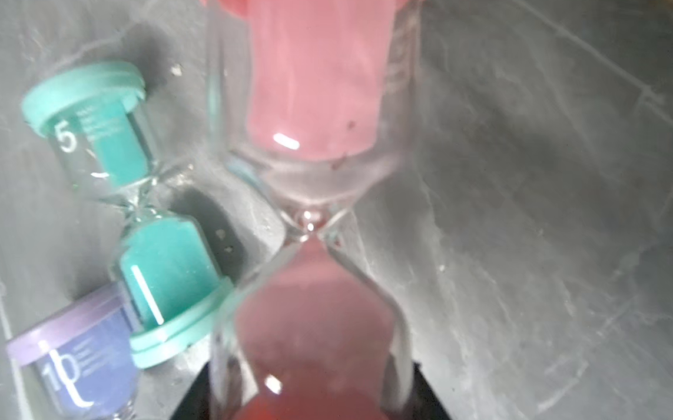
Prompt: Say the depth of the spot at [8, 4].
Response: Close to 155 millimetres.

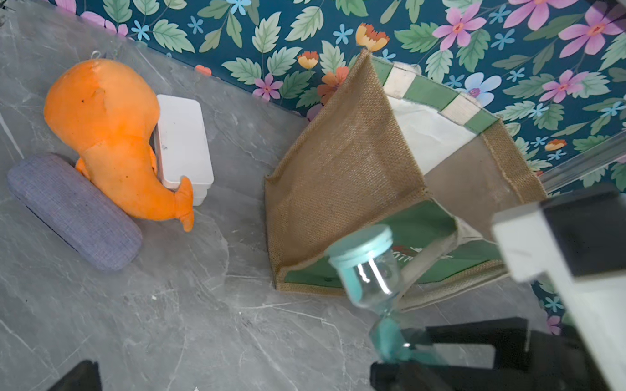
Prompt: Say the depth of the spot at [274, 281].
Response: Close to 420 millimetres.

